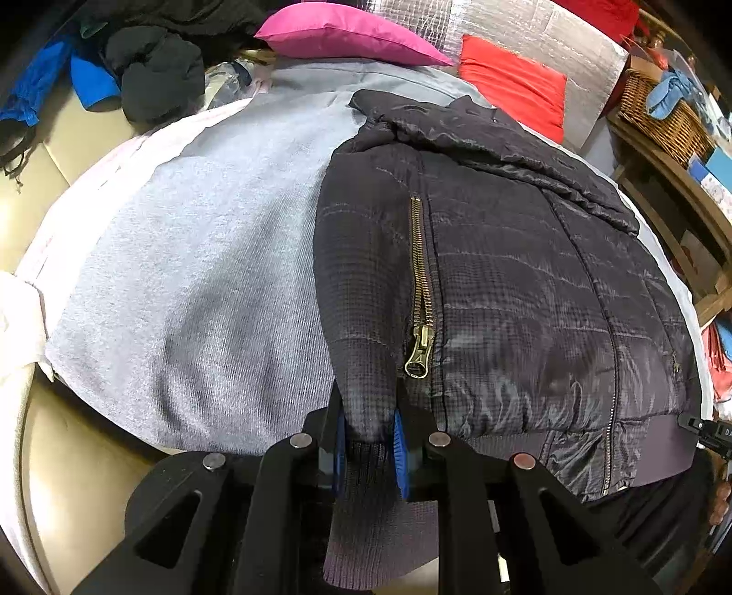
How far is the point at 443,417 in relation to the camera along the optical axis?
0.12 metres

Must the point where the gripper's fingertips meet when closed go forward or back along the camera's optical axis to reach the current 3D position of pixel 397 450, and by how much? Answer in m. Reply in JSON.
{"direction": "back", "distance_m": 0.047}

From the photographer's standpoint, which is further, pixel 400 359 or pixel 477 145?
pixel 477 145

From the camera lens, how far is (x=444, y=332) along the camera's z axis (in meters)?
0.13

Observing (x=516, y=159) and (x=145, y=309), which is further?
(x=516, y=159)

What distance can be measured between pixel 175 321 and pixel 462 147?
1.007ft

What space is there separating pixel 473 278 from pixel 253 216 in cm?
15.9

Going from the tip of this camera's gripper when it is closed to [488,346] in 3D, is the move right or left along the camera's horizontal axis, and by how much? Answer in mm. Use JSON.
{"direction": "right", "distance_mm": 59}

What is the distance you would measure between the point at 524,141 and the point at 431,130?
6.01 inches

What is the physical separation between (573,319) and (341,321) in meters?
0.15

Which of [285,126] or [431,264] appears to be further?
[285,126]

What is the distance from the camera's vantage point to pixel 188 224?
186 millimetres

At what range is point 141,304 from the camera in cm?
14.4

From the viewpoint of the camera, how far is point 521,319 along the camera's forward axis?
14.1 cm

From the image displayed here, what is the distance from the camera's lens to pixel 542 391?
0.12 m

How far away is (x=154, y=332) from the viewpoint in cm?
13.8

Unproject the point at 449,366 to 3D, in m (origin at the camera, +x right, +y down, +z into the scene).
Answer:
(0.037, 0.023, 0.126)

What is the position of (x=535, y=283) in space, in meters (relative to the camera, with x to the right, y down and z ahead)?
(0.108, -0.021, 0.161)

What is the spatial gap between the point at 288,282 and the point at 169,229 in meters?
0.13

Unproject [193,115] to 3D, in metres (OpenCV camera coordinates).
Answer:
(-0.311, -0.353, 0.325)

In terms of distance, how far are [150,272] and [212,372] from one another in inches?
4.10

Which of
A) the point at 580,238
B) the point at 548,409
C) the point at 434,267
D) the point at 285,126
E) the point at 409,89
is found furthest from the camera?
the point at 409,89

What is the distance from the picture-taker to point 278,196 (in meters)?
0.20

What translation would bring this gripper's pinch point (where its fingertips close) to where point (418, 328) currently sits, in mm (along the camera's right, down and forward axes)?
(23, -29, 3)

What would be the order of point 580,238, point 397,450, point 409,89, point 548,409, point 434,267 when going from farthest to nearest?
point 409,89, point 580,238, point 434,267, point 548,409, point 397,450

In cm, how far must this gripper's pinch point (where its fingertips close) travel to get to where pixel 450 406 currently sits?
3.9

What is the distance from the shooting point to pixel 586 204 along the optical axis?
27.2 centimetres
